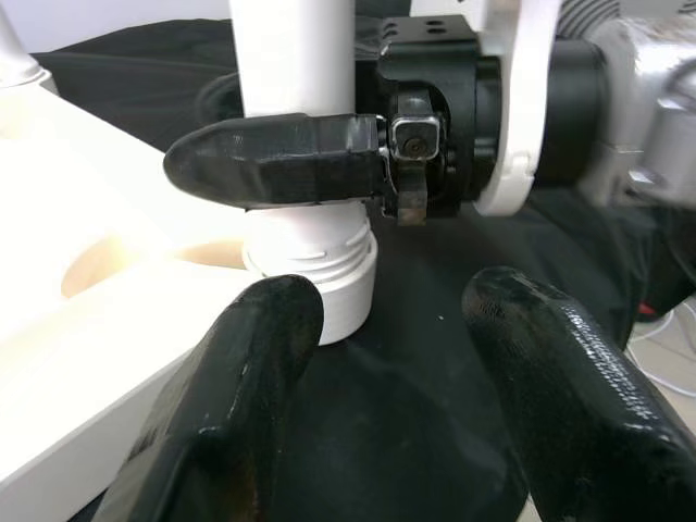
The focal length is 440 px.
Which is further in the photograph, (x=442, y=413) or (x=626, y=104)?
(x=442, y=413)

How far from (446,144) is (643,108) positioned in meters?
0.051

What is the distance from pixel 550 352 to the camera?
6.6 centimetres

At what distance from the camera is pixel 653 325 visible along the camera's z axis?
0.916 metres

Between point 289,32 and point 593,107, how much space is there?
85 mm

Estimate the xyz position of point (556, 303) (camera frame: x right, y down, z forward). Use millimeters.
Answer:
(34, 7, 74)

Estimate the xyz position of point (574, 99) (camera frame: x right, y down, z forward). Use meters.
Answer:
(0.060, -0.044, 0.119)

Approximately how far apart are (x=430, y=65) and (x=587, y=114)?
0.046m

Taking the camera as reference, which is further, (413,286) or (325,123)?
(413,286)

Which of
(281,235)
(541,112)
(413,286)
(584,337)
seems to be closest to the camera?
(584,337)

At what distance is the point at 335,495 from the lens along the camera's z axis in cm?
15.0

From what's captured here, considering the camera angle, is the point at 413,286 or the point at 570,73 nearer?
the point at 570,73

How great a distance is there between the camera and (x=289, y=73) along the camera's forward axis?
125 millimetres

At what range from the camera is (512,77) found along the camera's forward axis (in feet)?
0.362

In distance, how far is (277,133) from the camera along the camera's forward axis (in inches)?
4.66

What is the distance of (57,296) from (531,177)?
0.606 feet

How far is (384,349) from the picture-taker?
192 mm

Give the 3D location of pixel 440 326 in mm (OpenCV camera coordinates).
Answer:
(40, 30, 201)

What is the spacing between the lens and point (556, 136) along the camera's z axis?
12.3cm

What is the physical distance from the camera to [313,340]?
0.320 ft

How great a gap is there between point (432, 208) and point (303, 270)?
58 mm

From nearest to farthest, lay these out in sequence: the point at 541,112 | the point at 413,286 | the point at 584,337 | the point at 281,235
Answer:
the point at 584,337, the point at 541,112, the point at 281,235, the point at 413,286

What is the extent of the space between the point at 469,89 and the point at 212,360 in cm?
9.3
